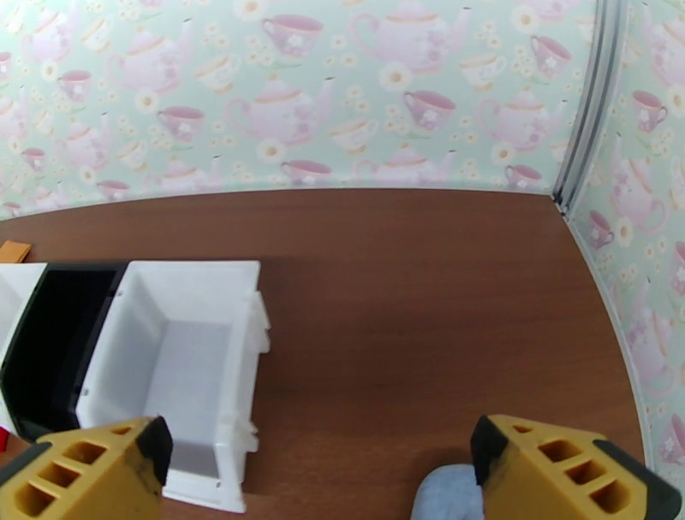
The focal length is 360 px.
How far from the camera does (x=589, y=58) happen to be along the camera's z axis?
12.19 inches

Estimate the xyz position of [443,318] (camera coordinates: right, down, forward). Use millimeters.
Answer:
(105, 50, 319)

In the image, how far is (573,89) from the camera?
35.0 cm

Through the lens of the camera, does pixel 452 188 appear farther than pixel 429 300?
Yes

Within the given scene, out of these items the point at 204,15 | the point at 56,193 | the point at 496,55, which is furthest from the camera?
the point at 56,193

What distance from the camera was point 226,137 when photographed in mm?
437

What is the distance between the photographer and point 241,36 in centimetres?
33.7

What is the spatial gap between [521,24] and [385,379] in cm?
42.3

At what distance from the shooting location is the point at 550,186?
46.7 cm

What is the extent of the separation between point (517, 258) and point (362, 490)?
290 millimetres

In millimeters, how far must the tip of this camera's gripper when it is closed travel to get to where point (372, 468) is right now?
179

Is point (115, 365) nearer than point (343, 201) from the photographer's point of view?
Yes

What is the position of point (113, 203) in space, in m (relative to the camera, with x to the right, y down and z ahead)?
(-0.330, -0.092, 0.467)

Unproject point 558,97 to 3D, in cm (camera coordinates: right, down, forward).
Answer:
(30.8, -22.5, 36.3)

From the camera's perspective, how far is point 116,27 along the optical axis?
30.4 cm

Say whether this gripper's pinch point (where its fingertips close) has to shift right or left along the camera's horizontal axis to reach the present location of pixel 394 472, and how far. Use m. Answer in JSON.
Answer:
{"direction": "right", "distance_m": 0.045}

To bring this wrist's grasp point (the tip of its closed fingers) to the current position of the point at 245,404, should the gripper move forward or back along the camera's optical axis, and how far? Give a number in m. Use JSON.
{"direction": "forward", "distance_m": 0.148}

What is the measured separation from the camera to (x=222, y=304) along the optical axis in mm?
296

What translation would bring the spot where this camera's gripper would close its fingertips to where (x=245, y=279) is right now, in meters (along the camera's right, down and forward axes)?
(-0.065, -0.038, 0.170)

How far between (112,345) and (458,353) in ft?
0.932

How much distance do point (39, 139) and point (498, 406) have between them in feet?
2.344

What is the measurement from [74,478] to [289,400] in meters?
0.233

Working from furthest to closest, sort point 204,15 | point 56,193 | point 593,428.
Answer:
point 56,193 → point 204,15 → point 593,428

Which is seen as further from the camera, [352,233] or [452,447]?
[352,233]

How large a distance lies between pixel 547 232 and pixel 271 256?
338mm

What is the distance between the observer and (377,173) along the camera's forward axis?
0.475 metres

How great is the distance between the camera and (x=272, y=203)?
439mm
